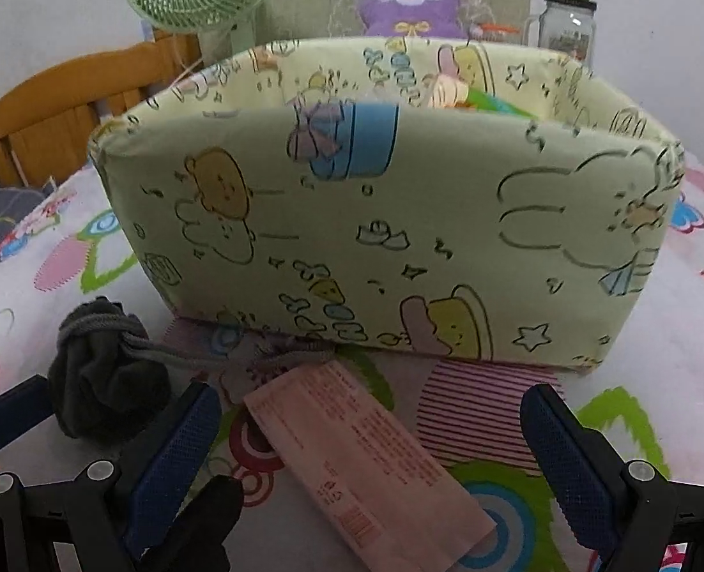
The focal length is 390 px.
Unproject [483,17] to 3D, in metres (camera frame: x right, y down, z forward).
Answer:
(0.205, -0.427, 0.493)

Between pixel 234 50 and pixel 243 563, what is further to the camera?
pixel 234 50

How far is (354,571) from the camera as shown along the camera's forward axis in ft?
0.330

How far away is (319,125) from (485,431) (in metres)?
0.117

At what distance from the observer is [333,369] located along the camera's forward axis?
151 mm

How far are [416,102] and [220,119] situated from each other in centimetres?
15.7

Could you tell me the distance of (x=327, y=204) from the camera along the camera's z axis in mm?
111

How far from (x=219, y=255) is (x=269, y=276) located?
2.1 centimetres

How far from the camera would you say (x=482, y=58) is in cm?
19.4

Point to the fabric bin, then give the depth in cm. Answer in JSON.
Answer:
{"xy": [373, 219], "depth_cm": 11.3}

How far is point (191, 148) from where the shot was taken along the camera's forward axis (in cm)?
10.5

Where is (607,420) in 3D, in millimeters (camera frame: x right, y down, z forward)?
(100, 54, 125)

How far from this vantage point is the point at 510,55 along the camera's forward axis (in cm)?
18.9

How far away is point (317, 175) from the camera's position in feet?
0.345

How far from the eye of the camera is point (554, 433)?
87 millimetres

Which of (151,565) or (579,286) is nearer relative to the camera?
(151,565)

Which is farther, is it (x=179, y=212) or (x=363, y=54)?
(x=363, y=54)

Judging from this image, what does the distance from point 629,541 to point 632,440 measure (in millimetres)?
97

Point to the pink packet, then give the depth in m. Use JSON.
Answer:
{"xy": [367, 474], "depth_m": 0.117}
